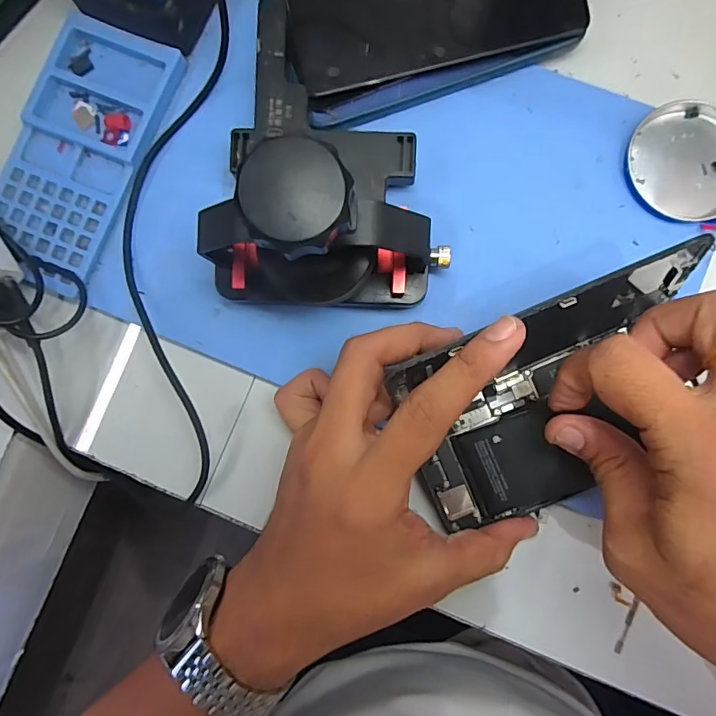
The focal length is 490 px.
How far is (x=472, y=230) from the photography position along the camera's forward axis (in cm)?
27.0

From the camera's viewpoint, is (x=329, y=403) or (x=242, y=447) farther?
(x=242, y=447)

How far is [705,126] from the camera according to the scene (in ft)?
0.870

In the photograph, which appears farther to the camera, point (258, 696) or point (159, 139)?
point (159, 139)

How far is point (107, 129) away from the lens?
0.923 ft

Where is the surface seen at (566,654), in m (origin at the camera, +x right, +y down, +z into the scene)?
(0.109, 0.155, 0.258)

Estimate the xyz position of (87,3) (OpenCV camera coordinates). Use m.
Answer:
(-0.146, -0.191, 0.266)

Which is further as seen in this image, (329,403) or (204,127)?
(204,127)

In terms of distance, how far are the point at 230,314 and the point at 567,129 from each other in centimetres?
21.4

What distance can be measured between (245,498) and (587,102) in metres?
0.292

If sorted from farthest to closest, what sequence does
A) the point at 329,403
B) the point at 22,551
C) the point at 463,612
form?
the point at 22,551, the point at 463,612, the point at 329,403

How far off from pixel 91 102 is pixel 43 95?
26 mm

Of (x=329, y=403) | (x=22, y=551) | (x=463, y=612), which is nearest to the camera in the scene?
(x=329, y=403)

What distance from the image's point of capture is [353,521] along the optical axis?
193 mm

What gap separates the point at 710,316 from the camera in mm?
183

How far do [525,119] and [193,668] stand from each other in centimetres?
32.7

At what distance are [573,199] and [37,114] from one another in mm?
305

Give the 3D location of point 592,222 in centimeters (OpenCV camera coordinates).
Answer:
(12.9, -7.5, 26.8)

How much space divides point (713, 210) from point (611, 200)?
0.177 ft

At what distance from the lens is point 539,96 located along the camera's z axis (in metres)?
0.276

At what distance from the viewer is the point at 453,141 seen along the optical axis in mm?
274

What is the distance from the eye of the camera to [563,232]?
269 millimetres

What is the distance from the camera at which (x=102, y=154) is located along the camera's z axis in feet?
0.923
